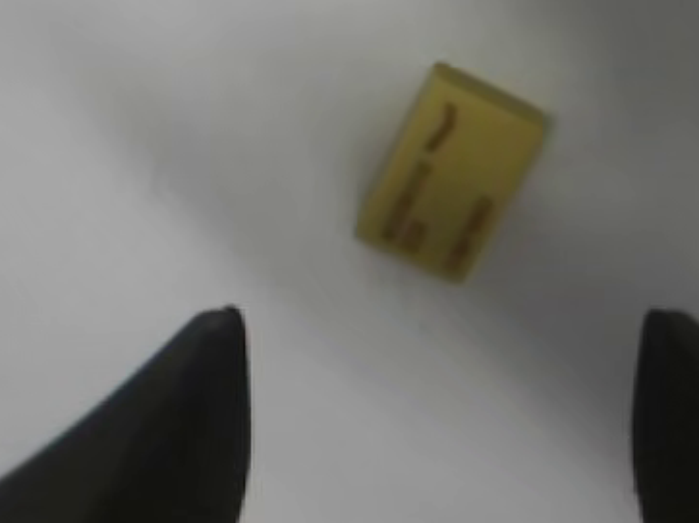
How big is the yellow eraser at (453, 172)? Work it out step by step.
Actual span ≈ 3.4 cm
Opposite edges: (410, 259), (495, 89)
Span in pixels = √((495 - 410)² + (259 - 89)²) = 190 px
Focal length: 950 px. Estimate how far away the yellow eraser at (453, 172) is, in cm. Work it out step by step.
Depth = focal length × actual span / span in pixels = 950 × 3.4 / 190 = 17.0 cm
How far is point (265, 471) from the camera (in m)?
0.195
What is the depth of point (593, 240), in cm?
17.8
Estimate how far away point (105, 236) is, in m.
0.180
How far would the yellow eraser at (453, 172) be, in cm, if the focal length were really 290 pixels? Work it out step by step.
Depth = focal length × actual span / span in pixels = 290 × 3.4 / 190 = 5.2 cm
